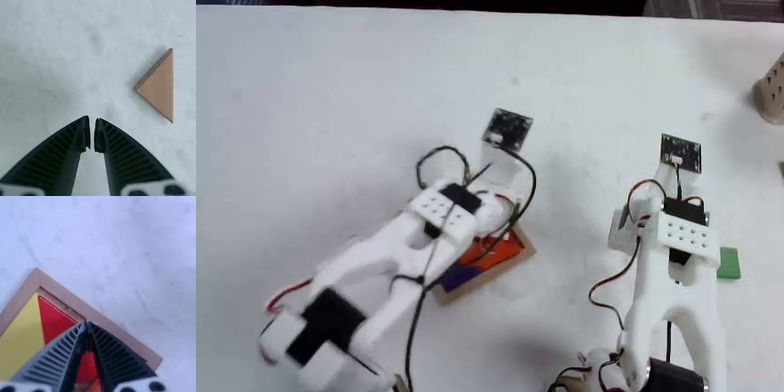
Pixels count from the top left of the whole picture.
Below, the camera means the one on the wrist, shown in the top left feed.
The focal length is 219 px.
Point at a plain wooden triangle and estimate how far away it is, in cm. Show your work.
Position in the image: (159, 86)
Edges: (134, 85), (173, 85)
Apparent span = 173 − 134 = 39 px
Physical span ≈ 2.4 cm
Depth = focal length × physical span ÷ apparent span = 219 × 2.4 ÷ 39 = 13.5 cm
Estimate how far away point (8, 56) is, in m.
0.15
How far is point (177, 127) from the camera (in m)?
0.15
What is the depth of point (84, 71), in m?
0.15
